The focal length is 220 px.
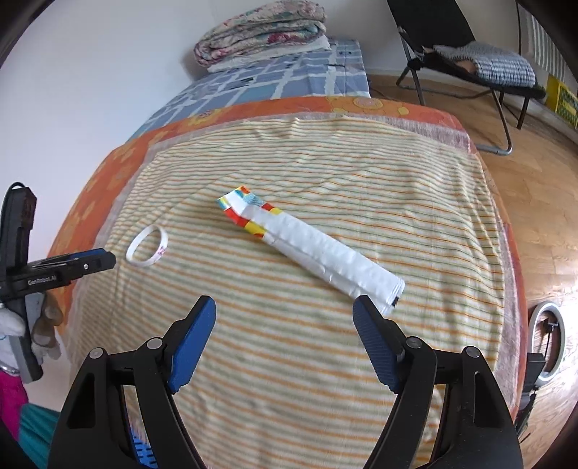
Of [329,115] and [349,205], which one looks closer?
[349,205]

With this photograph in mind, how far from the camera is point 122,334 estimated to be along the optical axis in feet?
0.667

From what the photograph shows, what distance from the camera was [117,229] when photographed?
30.6cm

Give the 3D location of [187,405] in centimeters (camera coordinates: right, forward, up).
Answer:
(-9.3, 15.3, -15.9)

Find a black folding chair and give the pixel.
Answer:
(435, 23)

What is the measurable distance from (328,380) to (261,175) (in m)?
0.243

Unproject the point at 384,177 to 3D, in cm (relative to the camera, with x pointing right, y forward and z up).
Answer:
(11.8, 23.6, 7.3)

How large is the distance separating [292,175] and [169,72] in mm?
1239

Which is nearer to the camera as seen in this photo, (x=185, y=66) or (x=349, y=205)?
(x=349, y=205)

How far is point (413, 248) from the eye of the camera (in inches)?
7.39

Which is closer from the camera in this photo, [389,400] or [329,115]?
[389,400]

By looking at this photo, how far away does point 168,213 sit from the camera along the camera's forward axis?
0.915 feet

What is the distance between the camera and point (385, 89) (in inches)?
40.90

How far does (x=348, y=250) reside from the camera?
0.191m

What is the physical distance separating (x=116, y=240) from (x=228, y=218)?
22.0 cm

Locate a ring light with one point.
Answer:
(547,339)

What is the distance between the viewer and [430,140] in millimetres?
255

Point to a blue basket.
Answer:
(143, 450)

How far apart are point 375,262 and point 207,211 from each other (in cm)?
20.4

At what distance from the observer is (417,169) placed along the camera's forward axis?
0.231m
